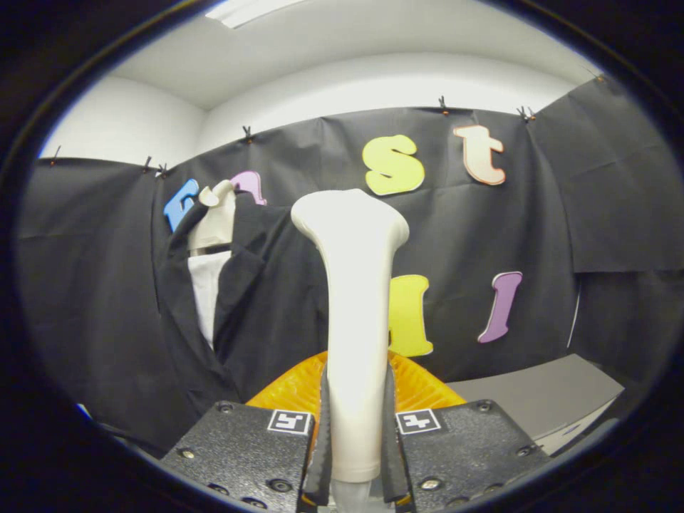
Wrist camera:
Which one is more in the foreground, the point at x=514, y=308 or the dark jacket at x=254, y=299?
the dark jacket at x=254, y=299
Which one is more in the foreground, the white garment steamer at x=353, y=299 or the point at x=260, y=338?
the white garment steamer at x=353, y=299
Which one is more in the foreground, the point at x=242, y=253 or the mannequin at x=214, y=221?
the point at x=242, y=253
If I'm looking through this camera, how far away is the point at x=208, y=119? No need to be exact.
116cm
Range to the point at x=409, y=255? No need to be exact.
64cm
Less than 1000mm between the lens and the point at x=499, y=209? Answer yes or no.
yes
